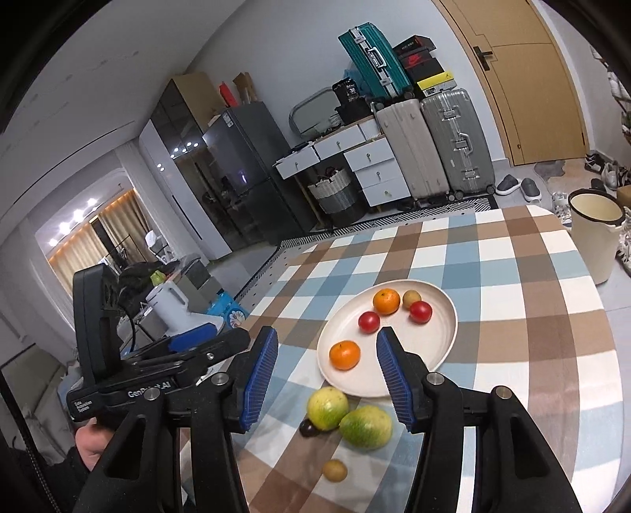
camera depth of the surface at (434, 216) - 147cm.
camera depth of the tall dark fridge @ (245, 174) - 208cm.
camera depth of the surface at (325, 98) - 175cm.
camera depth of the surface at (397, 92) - 122cm.
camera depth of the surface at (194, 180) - 251cm.
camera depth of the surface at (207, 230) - 302cm.
